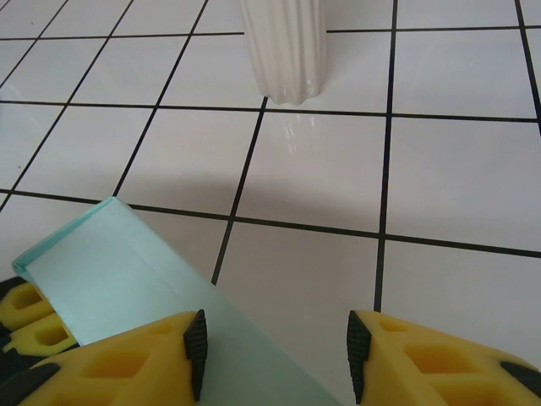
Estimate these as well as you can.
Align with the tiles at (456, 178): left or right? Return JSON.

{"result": "right"}

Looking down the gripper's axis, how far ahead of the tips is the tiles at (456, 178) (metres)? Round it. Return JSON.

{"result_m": 0.14}

